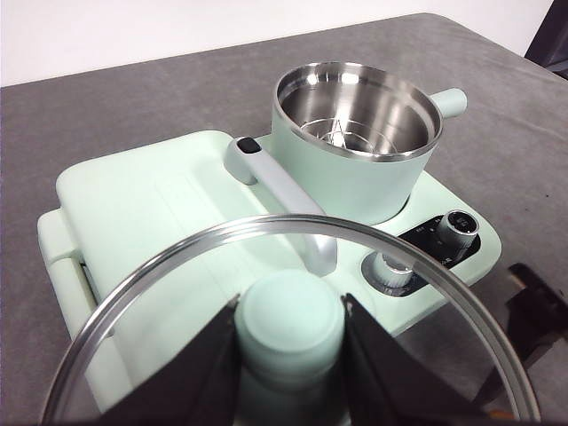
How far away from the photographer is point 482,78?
761 mm

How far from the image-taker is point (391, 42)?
824mm

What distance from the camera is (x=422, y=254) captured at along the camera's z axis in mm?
175

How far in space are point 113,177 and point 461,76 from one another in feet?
2.170

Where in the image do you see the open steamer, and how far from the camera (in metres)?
(355,133), 0.443 metres

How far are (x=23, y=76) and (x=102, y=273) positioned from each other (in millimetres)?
453

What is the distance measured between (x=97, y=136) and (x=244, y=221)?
41.1 cm

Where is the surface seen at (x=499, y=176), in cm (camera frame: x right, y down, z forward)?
(28.8, -5.2, 55.9)

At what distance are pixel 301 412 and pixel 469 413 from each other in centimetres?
5.1

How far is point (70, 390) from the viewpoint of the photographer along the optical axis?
5.28 inches

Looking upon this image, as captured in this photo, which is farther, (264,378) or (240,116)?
(240,116)

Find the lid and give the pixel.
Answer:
(293,266)

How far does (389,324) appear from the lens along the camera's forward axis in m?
0.314

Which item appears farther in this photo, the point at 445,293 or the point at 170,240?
the point at 170,240

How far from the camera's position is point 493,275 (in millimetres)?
436

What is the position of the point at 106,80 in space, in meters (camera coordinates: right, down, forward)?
(-0.276, -0.199, 0.606)

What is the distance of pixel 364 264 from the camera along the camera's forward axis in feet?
1.144

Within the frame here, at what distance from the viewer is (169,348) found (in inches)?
9.84

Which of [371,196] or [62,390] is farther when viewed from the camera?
[371,196]
